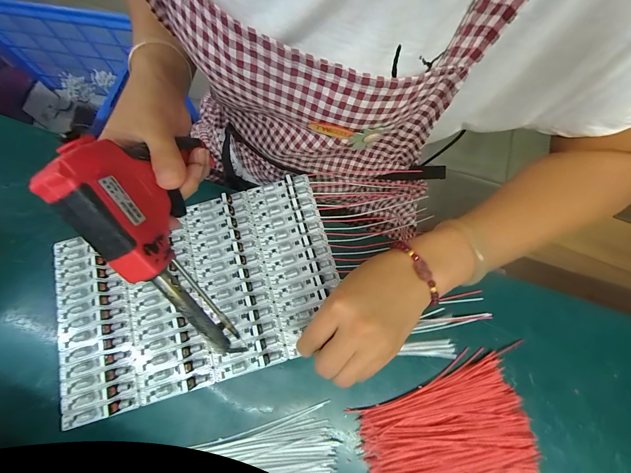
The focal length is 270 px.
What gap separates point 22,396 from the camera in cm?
43.9

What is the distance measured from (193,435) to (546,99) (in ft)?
1.44

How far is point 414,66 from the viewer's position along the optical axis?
0.18m

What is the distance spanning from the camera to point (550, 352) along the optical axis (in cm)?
26.9

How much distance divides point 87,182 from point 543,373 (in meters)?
0.41

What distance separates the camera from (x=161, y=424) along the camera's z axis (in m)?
0.26

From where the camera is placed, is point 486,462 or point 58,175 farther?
point 486,462

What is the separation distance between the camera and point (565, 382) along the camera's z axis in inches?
10.36

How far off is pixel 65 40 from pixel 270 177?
3.760 ft

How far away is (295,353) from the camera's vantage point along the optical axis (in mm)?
273

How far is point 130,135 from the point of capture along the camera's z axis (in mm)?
205

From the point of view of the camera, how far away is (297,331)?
278 millimetres

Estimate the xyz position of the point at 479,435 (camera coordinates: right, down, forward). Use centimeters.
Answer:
(15.3, 18.6, 24.8)

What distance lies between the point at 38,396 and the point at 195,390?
0.42m

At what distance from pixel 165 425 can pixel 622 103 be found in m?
0.47

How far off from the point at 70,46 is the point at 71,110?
1.163 feet

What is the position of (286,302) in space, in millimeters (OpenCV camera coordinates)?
(-31, 71, 286)

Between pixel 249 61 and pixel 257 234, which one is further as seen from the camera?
pixel 257 234

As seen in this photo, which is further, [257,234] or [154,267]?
[257,234]

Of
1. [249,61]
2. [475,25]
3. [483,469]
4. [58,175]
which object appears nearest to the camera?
[58,175]

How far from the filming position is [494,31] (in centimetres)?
17.1

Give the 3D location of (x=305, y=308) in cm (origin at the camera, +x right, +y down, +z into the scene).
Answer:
(-1.1, 7.6, 28.4)

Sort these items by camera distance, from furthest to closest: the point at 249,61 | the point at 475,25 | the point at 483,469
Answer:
the point at 483,469 → the point at 249,61 → the point at 475,25
